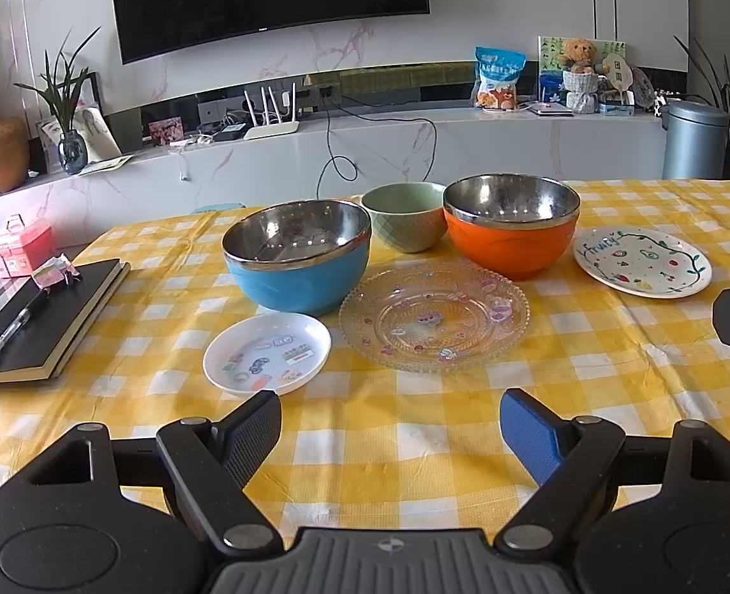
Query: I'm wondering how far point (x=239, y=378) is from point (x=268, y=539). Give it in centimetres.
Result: About 28.2 centimetres.
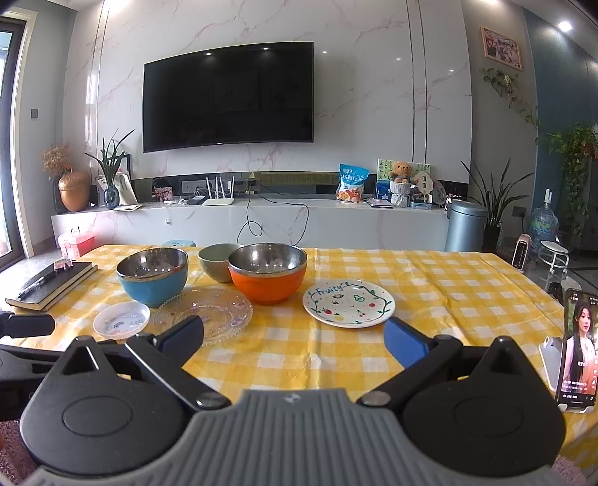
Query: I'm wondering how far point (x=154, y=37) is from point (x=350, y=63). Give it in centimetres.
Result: About 144.7 centimetres.
